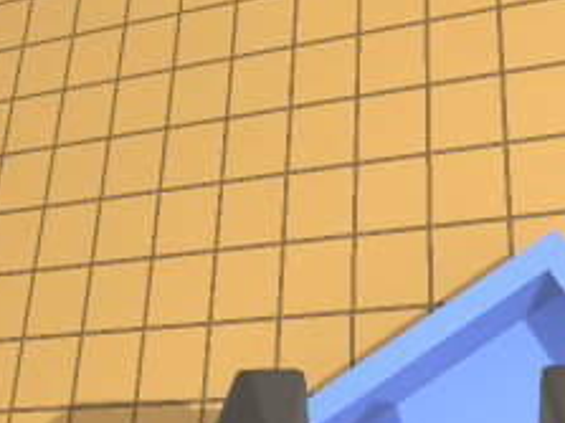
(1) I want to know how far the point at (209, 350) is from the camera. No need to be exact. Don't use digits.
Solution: Two hundred twenty-six millimetres
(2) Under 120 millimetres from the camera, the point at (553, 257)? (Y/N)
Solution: N
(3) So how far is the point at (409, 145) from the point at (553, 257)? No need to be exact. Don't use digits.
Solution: Sixty-six millimetres
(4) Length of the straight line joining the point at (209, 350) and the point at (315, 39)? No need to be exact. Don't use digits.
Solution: One hundred millimetres
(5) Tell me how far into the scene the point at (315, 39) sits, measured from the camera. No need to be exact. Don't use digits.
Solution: Two hundred forty-eight millimetres
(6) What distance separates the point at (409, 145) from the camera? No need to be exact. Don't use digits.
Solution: Two hundred twenty millimetres
